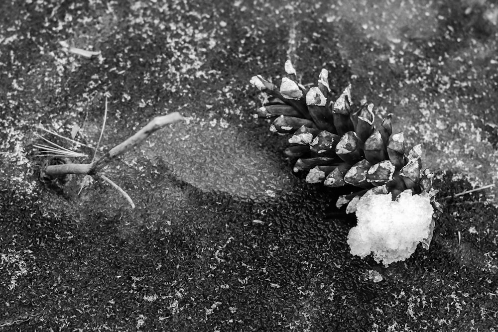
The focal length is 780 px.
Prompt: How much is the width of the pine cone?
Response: About 43 mm

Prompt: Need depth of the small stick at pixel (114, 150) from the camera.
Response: About 318 mm

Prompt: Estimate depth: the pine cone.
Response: About 343 mm

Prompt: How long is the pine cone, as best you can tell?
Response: About 100 mm

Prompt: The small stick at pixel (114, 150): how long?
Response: About 60 mm

